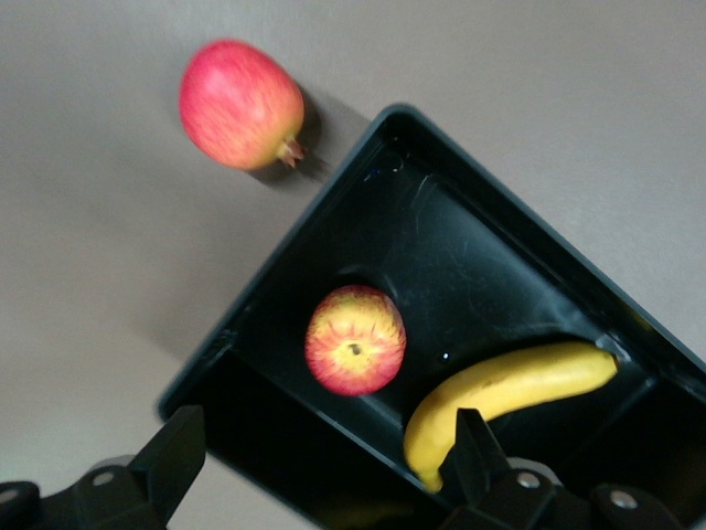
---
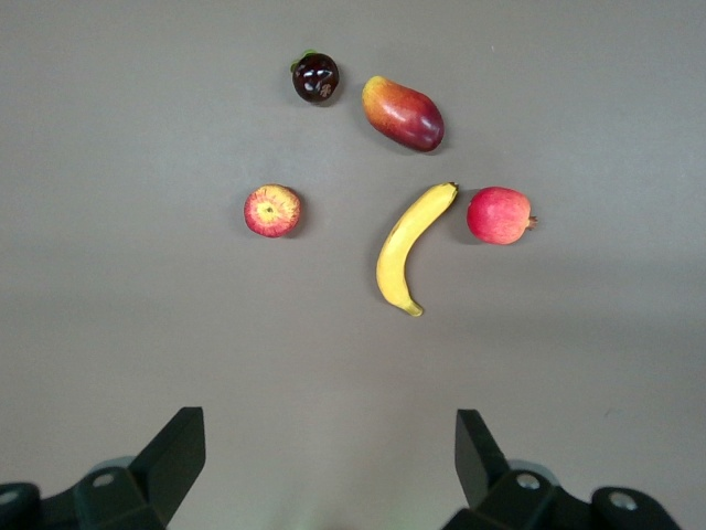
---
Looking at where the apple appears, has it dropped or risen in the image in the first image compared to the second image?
Dropped
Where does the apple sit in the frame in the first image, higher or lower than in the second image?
Lower
